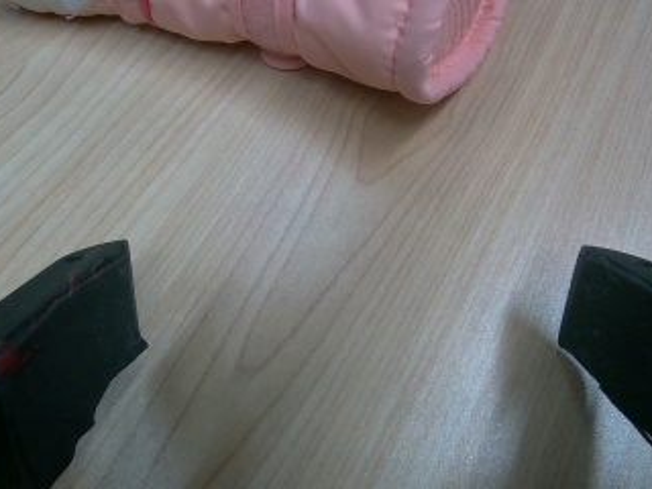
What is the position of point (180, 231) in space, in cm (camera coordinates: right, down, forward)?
(-3.9, -0.4, 11.8)

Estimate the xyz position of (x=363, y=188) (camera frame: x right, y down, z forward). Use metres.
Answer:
(0.010, -0.015, 0.122)

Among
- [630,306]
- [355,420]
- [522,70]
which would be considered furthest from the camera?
[522,70]

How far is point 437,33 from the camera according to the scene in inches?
4.22

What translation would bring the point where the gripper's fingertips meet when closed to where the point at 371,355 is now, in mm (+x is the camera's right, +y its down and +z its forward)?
(5, 17, -14)

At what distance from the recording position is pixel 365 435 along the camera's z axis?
0.092 m

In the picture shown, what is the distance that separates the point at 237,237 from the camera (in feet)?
0.381

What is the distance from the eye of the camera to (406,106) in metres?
0.136

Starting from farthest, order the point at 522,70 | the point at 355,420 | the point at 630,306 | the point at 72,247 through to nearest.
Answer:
the point at 522,70, the point at 72,247, the point at 355,420, the point at 630,306

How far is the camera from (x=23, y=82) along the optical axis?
15.0 centimetres

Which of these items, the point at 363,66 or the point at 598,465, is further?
the point at 363,66

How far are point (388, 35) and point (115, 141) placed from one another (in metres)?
0.087

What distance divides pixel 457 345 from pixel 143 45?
0.476 ft

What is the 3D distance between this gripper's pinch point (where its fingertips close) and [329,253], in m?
0.007

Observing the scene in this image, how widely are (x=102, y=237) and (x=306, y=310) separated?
0.060 m

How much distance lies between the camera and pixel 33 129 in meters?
0.139

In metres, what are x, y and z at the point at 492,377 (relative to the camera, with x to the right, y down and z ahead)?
(0.036, 0.029, 0.097)

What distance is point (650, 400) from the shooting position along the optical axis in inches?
2.75

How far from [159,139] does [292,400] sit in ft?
0.289

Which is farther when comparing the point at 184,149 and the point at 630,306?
the point at 184,149

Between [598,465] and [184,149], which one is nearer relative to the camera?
[598,465]

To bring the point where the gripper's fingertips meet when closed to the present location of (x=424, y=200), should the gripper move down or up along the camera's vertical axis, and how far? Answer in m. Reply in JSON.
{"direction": "up", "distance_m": 0.019}

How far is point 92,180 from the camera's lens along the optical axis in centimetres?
12.7

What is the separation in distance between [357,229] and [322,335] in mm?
30

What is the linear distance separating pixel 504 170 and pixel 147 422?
0.360ft

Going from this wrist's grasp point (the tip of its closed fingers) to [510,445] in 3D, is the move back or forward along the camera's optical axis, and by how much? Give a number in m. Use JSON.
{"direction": "back", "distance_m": 0.023}

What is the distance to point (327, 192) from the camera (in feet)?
0.400
